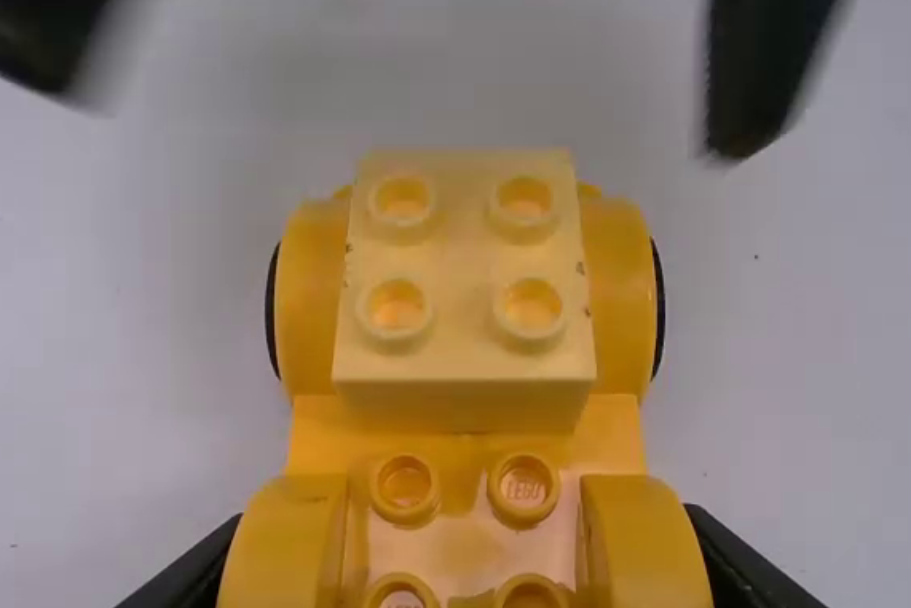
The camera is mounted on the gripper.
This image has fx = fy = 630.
how wide would u say the pale brick at column 465, row 327 is
I need it in mm.

31

What distance separates the pale brick at column 465, row 327 from the camera? I need it in mm.

76

